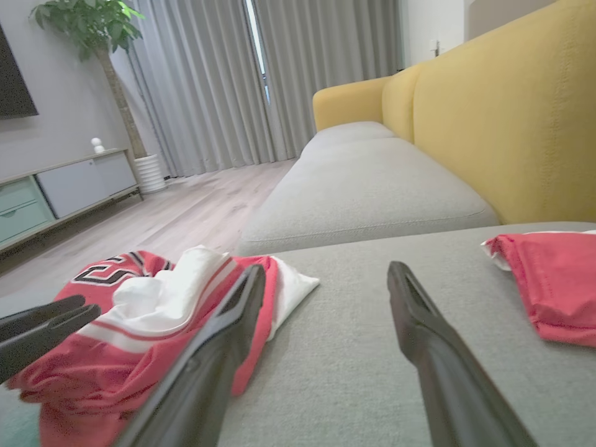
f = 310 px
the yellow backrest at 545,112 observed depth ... 471mm
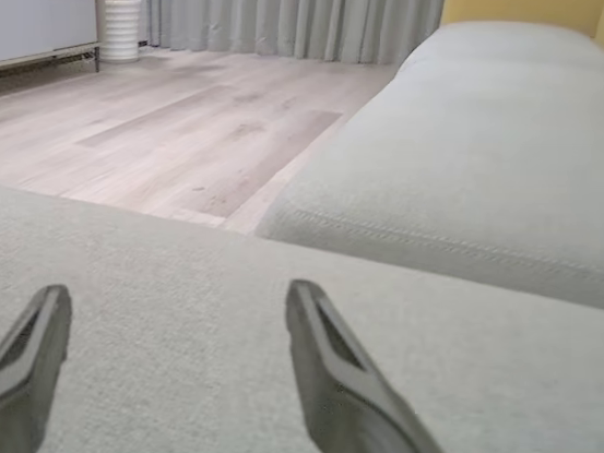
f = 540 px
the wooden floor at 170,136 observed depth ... 1907mm
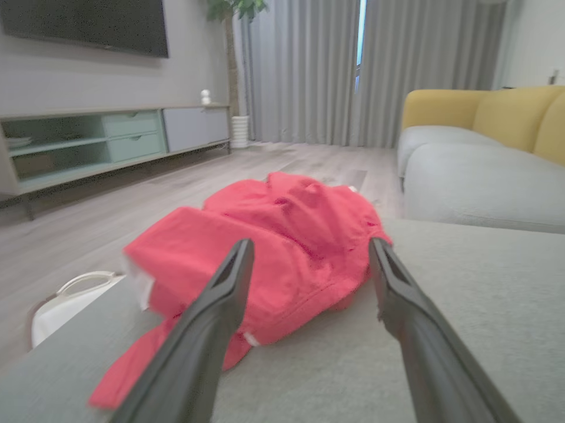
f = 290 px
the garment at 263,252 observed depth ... 226mm
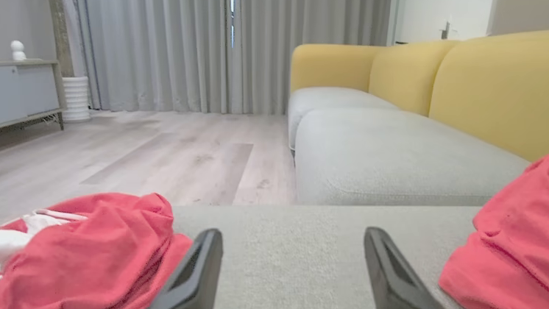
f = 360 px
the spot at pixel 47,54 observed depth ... 3181mm
